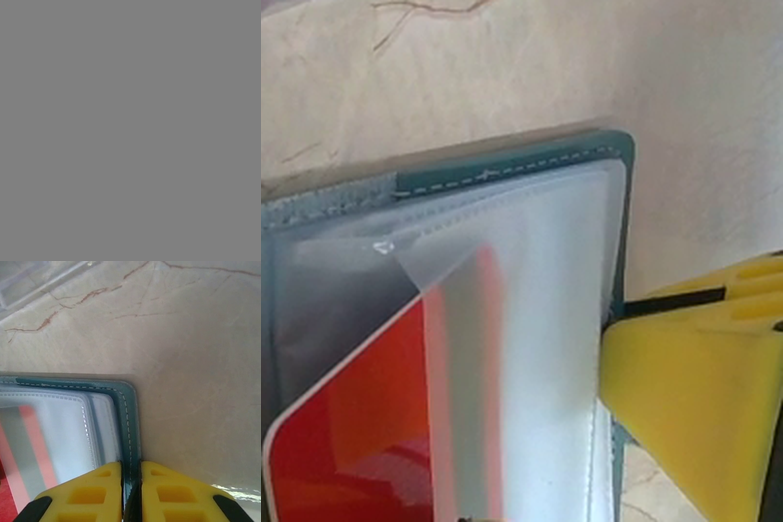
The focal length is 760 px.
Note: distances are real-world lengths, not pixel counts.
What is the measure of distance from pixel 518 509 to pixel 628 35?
0.085m

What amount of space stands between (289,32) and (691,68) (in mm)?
102

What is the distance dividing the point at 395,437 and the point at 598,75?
3.22 inches

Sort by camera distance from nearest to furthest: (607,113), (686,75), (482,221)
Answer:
(482,221)
(607,113)
(686,75)

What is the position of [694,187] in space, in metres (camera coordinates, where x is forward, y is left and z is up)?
(0.177, -0.037, 0.016)

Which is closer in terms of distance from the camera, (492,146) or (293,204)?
(293,204)

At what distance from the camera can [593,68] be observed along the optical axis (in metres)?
0.135

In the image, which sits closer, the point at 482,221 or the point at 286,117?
the point at 286,117

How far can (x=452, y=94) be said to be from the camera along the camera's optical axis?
107 millimetres

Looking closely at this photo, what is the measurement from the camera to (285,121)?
0.085 meters

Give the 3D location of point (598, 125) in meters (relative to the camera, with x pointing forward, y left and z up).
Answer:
(0.139, -0.013, 0.024)

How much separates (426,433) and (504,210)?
42mm

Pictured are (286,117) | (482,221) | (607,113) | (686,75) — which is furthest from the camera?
(686,75)

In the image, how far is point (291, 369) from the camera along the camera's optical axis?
88mm

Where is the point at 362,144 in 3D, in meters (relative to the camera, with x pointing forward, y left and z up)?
(0.095, 0.020, 0.015)

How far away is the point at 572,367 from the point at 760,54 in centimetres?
9.8

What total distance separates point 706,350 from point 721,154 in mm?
74

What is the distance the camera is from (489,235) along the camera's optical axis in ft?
0.366

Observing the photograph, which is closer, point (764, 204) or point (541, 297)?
point (541, 297)

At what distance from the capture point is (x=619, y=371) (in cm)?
14.2

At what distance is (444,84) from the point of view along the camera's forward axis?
0.344 feet

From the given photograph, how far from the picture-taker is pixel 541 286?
124mm

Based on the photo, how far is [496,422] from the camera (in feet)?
0.392
